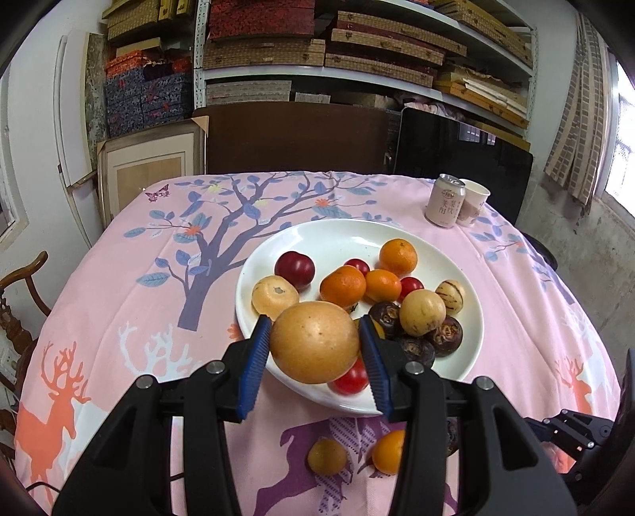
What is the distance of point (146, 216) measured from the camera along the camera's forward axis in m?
0.36

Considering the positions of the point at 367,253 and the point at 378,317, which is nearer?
the point at 378,317

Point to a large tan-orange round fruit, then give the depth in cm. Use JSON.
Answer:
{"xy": [316, 341], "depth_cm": 10.1}

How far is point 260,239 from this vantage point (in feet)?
1.10

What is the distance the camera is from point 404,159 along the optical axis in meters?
0.98

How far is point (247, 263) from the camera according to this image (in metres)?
0.25

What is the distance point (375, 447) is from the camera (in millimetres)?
131

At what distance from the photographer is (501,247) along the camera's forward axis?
1.229 feet

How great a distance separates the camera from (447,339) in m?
0.19

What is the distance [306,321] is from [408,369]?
50 millimetres

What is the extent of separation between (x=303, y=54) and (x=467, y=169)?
960 mm

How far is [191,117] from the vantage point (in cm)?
87.7

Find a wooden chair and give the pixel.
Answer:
(18, 338)

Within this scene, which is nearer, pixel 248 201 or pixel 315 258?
pixel 315 258

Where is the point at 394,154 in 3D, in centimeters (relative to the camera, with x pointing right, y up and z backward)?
(39.1, 51.7, -105.0)

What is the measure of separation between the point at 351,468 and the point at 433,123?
1.19m

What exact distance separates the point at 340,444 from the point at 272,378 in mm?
82

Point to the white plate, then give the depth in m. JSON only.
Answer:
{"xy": [318, 238], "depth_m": 0.317}

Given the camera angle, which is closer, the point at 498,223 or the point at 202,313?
the point at 202,313

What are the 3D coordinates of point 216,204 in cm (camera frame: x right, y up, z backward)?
(-17.3, 10.1, -40.1)
